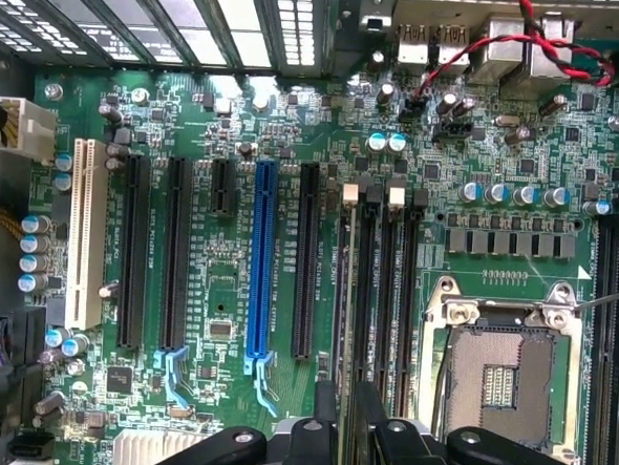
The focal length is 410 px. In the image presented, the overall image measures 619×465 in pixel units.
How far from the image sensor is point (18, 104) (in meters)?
0.18

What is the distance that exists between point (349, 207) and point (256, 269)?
5.1 centimetres

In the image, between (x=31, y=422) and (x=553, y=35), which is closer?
(x=553, y=35)

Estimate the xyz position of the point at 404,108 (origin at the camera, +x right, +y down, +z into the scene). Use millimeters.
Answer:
(43, -56, 187)

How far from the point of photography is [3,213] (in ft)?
0.62

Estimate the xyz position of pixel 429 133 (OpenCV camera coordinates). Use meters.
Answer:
(0.058, -0.047, 0.198)

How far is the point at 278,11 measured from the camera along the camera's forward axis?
0.469ft

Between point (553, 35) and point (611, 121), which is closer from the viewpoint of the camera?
point (553, 35)

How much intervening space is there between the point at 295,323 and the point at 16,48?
176 mm

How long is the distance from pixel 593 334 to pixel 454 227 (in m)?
0.09

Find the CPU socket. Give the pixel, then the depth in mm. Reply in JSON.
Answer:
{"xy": [500, 377], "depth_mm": 194}

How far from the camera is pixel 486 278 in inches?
7.72

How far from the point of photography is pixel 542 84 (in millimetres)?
177

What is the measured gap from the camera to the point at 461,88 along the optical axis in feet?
0.65

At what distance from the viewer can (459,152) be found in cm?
19.8

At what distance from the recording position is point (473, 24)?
0.585 ft

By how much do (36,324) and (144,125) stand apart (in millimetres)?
107

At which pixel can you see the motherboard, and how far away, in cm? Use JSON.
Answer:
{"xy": [232, 299], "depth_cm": 19.9}
